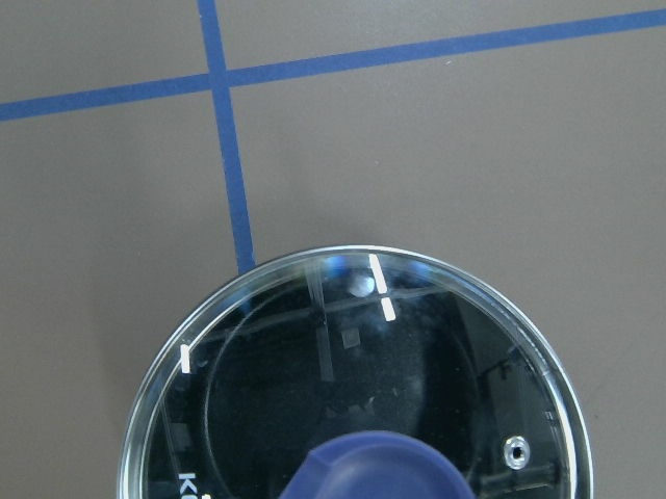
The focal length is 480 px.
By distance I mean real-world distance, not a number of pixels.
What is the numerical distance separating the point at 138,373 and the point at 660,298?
29.7cm

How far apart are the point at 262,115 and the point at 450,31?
120 millimetres

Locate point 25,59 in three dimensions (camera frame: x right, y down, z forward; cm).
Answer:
(-17.5, -10.9, 27.3)

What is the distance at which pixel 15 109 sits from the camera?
0.272 m

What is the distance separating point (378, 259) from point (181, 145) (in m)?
0.132

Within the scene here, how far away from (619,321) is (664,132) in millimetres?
114

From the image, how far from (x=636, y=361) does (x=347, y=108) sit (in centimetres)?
21.9

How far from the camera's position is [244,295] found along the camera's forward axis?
0.751 feet

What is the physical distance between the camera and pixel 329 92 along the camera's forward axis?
278mm

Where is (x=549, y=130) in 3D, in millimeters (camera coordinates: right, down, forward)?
(126, -70, 280)

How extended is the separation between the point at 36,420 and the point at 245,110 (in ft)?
0.674

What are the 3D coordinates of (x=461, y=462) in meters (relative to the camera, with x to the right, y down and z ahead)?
(0.064, 0.104, 0.239)

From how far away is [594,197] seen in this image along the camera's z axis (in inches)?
10.96

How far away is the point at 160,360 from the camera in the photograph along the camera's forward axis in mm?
218

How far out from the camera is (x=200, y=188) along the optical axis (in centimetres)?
27.2

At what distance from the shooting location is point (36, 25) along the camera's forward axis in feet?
0.900

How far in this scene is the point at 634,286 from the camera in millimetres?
276

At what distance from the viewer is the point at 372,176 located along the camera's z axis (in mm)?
275
